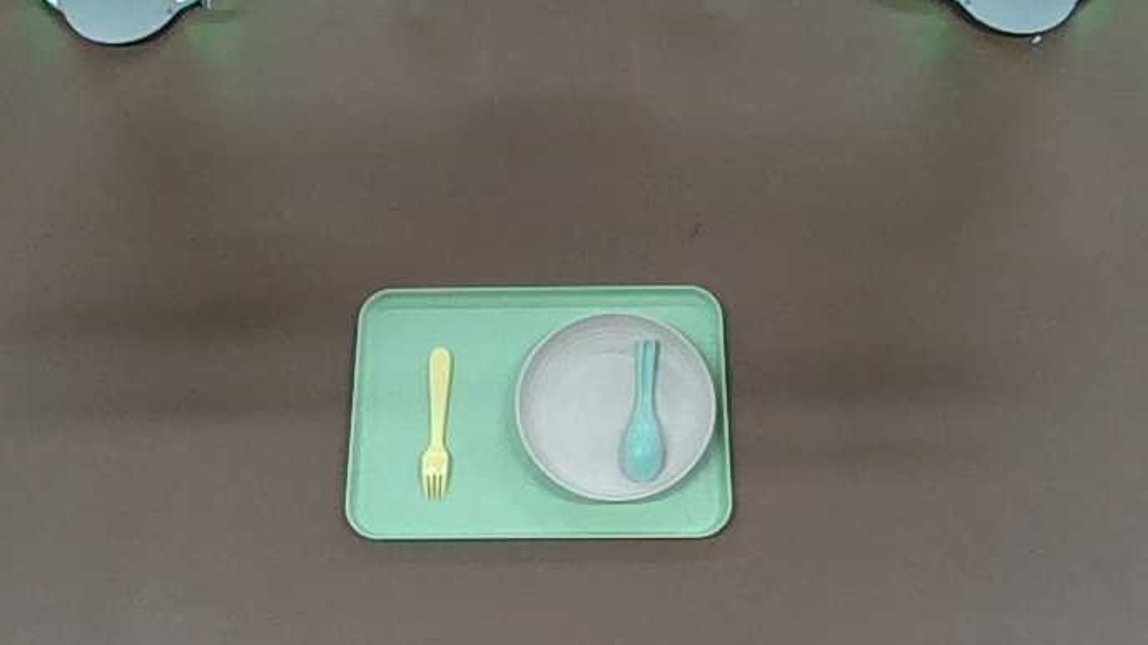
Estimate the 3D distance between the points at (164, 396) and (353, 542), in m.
0.259
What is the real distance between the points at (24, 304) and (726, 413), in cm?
75.7
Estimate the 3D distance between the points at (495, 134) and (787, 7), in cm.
38.5
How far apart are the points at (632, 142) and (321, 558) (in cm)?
56.3
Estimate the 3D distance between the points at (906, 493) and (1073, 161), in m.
0.441
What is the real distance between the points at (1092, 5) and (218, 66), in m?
1.029
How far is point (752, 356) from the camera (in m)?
1.149
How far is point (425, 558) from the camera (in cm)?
108.2
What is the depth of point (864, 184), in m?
1.222
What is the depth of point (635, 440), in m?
1.086
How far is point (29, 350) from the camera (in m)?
1.167
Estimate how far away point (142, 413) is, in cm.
114.3
